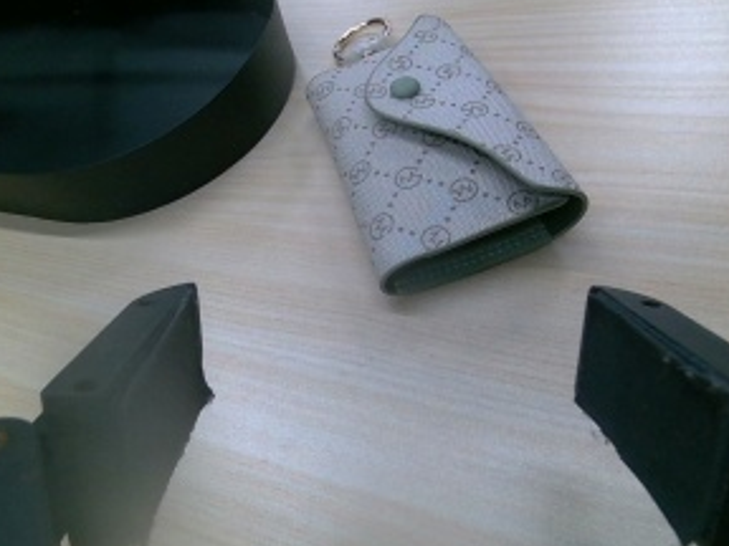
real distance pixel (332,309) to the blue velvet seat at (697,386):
Not found
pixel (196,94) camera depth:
25.7 cm
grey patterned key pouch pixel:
(444,150)
